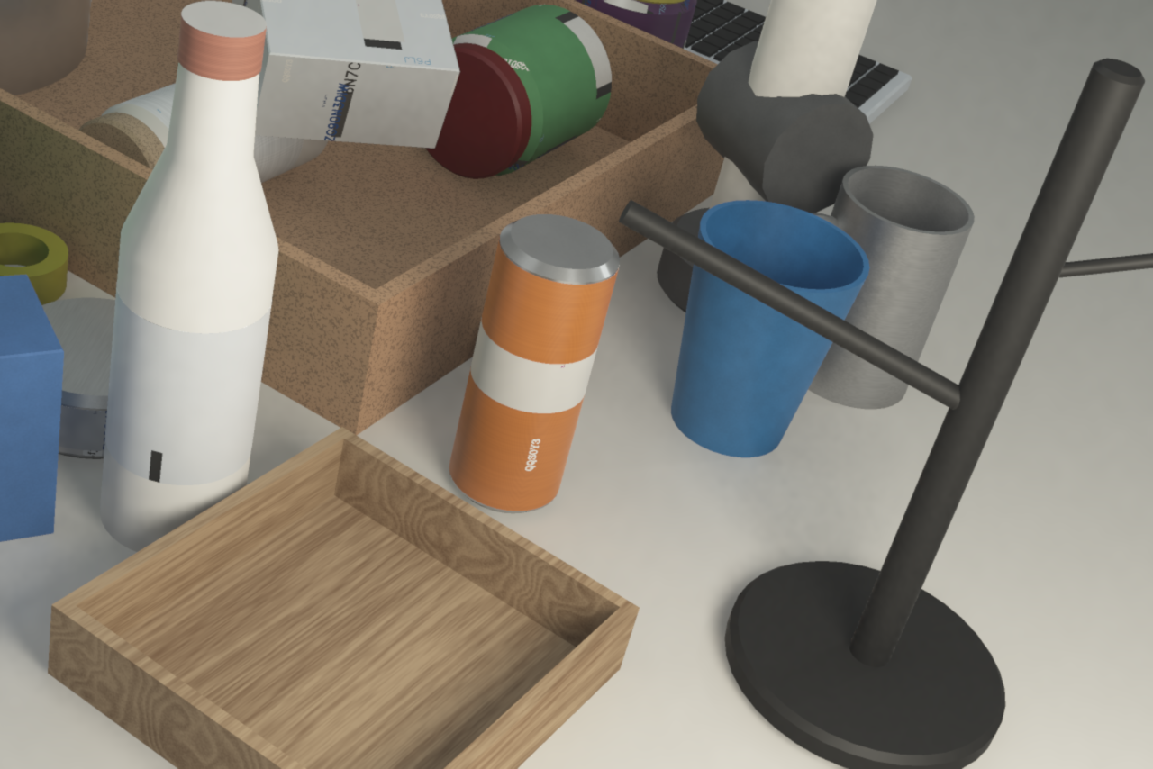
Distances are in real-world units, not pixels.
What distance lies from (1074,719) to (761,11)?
0.788 meters

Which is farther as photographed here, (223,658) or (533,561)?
(533,561)

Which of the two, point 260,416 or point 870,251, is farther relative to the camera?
point 870,251

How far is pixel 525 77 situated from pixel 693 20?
343 mm

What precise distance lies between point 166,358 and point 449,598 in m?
0.161

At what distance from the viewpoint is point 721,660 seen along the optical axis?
0.730m

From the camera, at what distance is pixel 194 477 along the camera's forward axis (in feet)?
2.248

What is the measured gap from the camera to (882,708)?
70.7cm

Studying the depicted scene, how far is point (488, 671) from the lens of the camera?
690mm

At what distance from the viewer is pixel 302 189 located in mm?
979

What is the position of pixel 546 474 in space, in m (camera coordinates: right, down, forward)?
(-0.014, 0.041, 0.769)

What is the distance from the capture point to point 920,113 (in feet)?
4.207

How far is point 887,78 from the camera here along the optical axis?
128.0 cm

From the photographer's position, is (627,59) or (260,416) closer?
(260,416)

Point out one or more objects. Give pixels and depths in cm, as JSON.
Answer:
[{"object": "tray", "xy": [340, 628], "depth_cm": 69.2}, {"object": "cup", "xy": [749, 340], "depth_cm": 81.0}]

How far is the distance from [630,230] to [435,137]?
132mm

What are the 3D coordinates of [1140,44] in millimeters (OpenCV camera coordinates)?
(511, -308, 1529)

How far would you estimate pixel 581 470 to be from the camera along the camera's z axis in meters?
0.820
